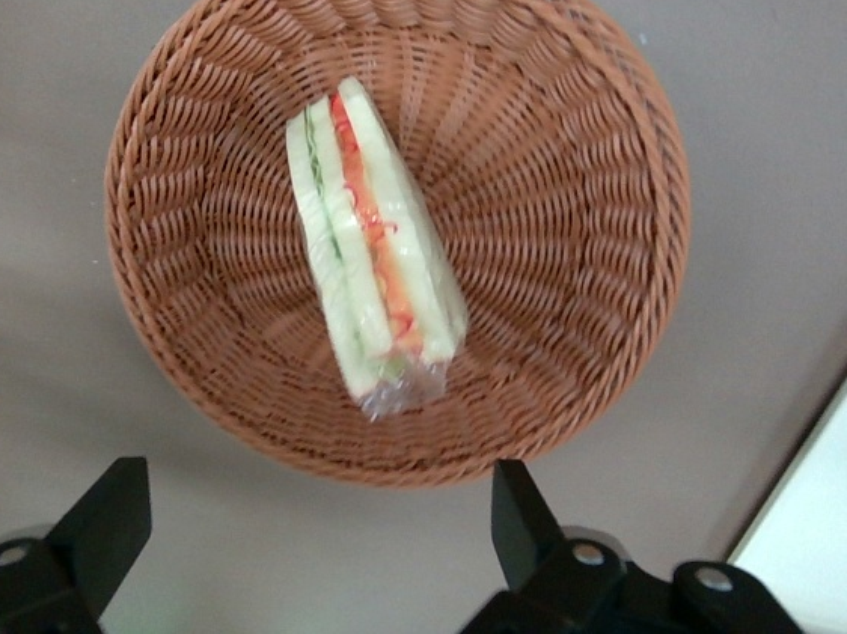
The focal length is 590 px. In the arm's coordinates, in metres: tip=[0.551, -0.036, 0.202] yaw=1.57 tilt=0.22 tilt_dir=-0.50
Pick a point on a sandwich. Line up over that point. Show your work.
Sandwich: at (373, 262)
Where the gripper would land: (357, 343)
Error right in the image ≈ 0.005 m
Error up in the image ≈ 0.028 m
Image right, in the arm's axes = (cos(yaw), sin(yaw)) = (cos(1.57), sin(1.57)) = (0.001, 1.000)
Image up, in the arm's axes = (-sin(yaw), cos(yaw)) = (-1.000, 0.001)
Move = error right · image right + error up · image up = 0.005 · (0.001, 1.000) + 0.028 · (-1.000, 0.001) = (-0.028, 0.005) m
Target = tip + move = (0.551, -0.036) + (-0.028, 0.005) = (0.523, -0.031) m
Length of the move = √((-0.028)² + 0.005²) = 0.028 m
Lined up already (within 0.02 m)? 0.028 ≥ 0.02, so no
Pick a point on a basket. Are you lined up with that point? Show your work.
Basket: at (591, 213)
Where the gripper would land: (357, 343)
Error right in the image ≈ 0.116 m
Error up in the image ≈ 0.029 m
Image right, in the arm's axes = (cos(yaw), sin(yaw)) = (cos(1.57), sin(1.57)) = (0.001, 1.000)
Image up, in the arm's axes = (-sin(yaw), cos(yaw)) = (-1.000, 0.001)
Move = error right · image right + error up · image up = 0.116 · (0.001, 1.000) + 0.029 · (-1.000, 0.001) = (-0.029, 0.116) m
Target = tip + move = (0.551, -0.036) + (-0.029, 0.116) = (0.522, 0.080) m
Length of the move = √((-0.029)² + 0.116²) = 0.120 m
Lined up (within 0.02 m)? 0.120 ≥ 0.02, so no
